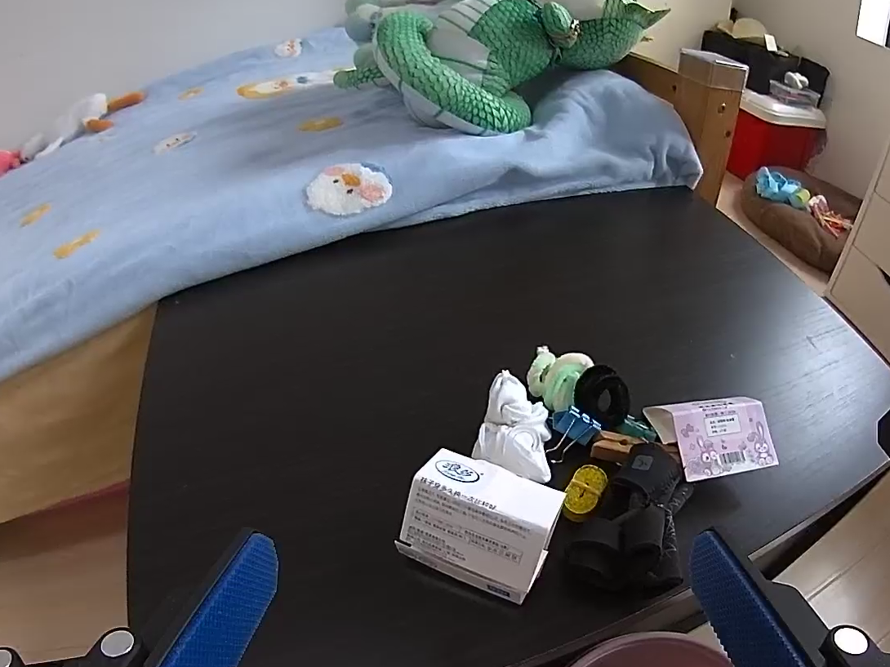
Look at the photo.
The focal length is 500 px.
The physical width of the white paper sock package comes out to 66 mm.
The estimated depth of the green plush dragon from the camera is 478 mm.
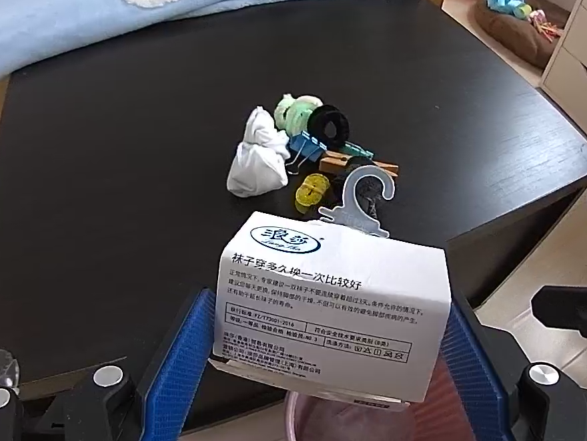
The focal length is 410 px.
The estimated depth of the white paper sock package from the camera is 105 mm.
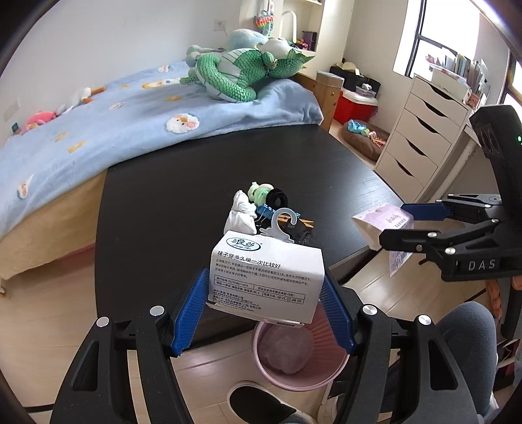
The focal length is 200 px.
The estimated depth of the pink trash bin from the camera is 381 mm.
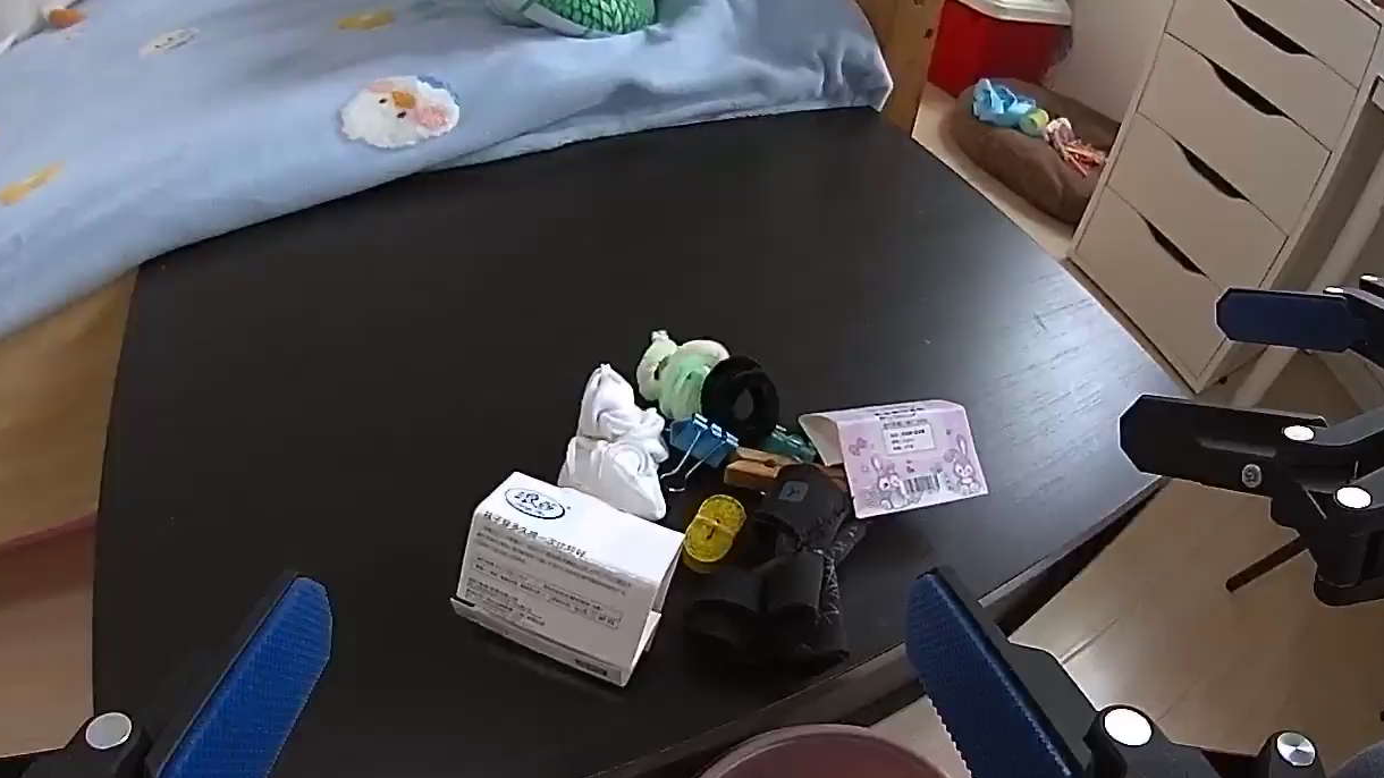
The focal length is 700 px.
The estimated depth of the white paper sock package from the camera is 214 mm.
